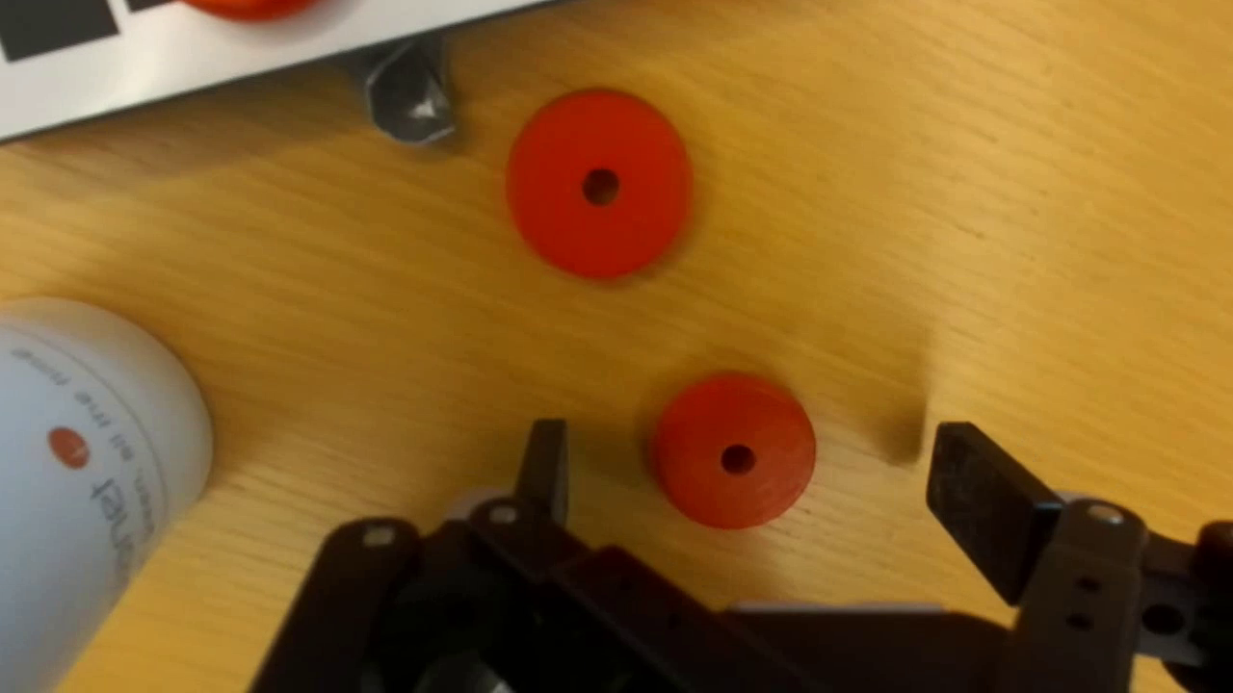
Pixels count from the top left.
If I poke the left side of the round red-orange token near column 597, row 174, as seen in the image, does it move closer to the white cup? no
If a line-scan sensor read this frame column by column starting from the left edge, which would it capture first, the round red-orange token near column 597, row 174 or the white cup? the white cup
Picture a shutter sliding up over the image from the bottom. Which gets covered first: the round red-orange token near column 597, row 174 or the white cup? the white cup
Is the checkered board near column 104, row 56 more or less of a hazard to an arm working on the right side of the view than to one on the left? less
